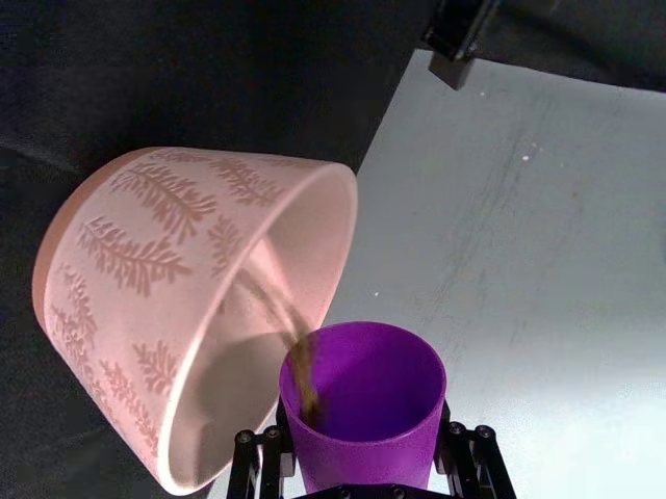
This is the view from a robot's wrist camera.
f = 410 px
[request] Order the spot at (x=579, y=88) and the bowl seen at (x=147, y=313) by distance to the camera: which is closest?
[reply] The bowl seen at (x=147, y=313)
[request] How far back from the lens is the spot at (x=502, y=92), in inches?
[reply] 28.8 in
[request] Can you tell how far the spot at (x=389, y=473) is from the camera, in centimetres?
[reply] 12.3 cm
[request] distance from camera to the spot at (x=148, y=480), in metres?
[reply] 0.302 m
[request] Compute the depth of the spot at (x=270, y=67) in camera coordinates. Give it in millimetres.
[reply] 221 mm
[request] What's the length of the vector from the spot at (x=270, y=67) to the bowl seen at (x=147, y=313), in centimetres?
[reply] 16.3 cm
